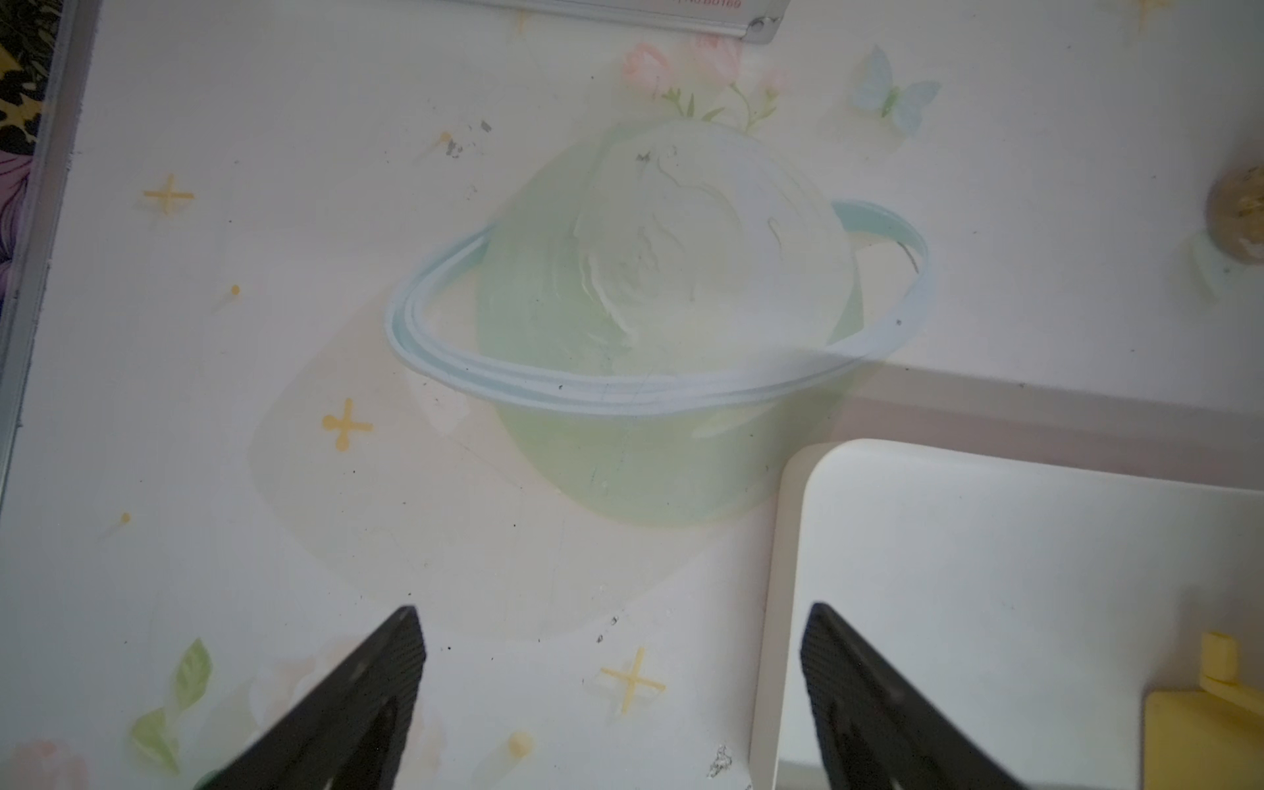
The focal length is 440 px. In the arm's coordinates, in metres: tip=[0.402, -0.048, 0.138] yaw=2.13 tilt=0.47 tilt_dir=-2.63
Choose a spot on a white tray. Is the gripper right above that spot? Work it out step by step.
White tray: pixel (1037, 585)
Spot straight below the gripper: (613, 491)
Gap right in the picture ≈ 0.219 m
Gap up in the picture ≈ -0.048 m
Picture right, in the arm's axes = (cos(yaw), sin(yaw)) = (cos(2.13), sin(2.13)) = (-0.531, 0.848)
Picture up, in the arm's axes = (-sin(yaw), cos(yaw)) = (-0.848, -0.531)
Move = gap right × picture right + gap up × picture up = 0.219 × (-0.531, 0.848) + (-0.048) × (-0.848, -0.531) = (-0.076, 0.211) m
New position = tip + move = (0.402, -0.048) + (-0.076, 0.211) = (0.326, 0.163) m
Length of the move = √((-0.076)² + 0.211²) = 0.224 m
Lined up (within 0.02 m)? 0.224 ≥ 0.02, so no
